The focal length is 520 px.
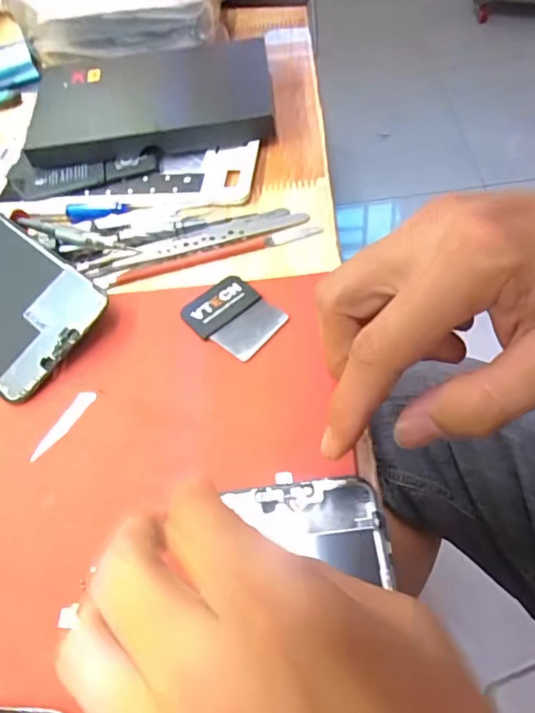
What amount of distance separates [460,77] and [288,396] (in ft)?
5.001

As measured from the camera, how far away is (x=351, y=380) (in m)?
0.180

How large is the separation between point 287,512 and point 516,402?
3.89 inches

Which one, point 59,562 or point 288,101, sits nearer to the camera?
point 59,562

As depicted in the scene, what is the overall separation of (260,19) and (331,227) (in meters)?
0.271

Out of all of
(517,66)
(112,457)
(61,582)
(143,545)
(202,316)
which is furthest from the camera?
(517,66)

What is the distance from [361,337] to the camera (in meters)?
0.177

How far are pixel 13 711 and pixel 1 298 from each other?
203mm

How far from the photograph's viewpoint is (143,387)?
0.256 metres

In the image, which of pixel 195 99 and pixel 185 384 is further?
pixel 195 99

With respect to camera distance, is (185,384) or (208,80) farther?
(208,80)

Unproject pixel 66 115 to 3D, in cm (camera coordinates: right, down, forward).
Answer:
(-13.9, -16.7, 35.8)

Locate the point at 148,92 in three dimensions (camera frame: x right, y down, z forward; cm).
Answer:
(-8.7, -19.4, 38.1)

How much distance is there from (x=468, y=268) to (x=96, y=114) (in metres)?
0.300

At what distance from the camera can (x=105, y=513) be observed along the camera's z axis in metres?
0.228

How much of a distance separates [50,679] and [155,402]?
117mm

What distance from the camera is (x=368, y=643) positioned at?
0.111 m

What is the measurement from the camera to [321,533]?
0.208 metres

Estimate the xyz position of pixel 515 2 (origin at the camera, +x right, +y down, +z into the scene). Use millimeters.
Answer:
(725, -1034, 1512)

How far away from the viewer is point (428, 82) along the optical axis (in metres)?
1.411

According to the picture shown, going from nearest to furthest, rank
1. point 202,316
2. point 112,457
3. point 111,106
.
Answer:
point 112,457
point 202,316
point 111,106

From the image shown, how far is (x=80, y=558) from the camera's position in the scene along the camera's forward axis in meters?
0.218

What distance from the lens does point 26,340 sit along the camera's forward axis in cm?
27.5
